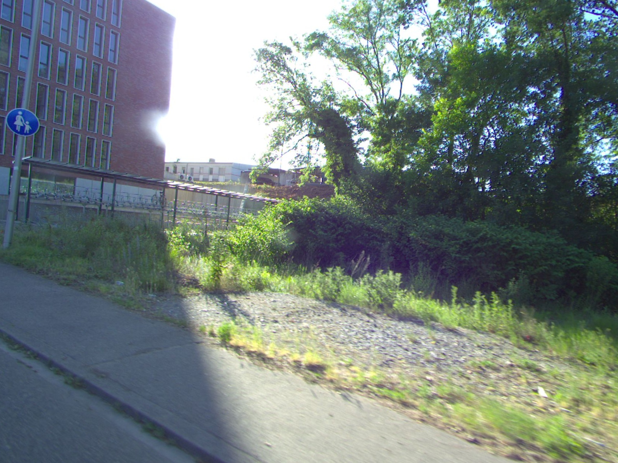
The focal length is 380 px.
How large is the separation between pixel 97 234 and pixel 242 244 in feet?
26.2

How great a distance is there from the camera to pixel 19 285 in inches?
266

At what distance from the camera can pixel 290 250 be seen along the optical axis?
65.1 ft

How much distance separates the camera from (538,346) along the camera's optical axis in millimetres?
6780

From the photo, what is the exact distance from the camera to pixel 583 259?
48.7 ft

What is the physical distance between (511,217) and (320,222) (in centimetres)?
947

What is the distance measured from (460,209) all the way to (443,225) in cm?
401

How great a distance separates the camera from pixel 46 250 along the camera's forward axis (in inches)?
391

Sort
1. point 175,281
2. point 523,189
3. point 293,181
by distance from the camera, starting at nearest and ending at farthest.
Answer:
1. point 175,281
2. point 523,189
3. point 293,181

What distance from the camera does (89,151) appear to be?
42584mm

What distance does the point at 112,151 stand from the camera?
128 feet

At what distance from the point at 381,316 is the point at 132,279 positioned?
518cm

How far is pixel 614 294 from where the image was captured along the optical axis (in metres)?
14.7

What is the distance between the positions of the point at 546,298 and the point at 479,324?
35.3ft

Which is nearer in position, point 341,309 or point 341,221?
point 341,309

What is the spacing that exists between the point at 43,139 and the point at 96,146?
422 cm

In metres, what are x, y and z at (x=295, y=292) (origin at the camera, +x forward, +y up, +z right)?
(10.19, -1.57, -0.35)

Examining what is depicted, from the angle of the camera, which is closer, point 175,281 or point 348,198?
point 175,281

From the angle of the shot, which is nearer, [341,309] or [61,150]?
[341,309]

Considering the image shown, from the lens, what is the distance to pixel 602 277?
14078 millimetres

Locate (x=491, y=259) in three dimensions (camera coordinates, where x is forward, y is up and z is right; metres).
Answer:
(15.43, -1.10, 7.62)

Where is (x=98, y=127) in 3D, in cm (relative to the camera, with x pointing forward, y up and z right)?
(3795, 954, -2008)

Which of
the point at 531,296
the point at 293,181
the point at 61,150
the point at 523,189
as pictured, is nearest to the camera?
the point at 531,296
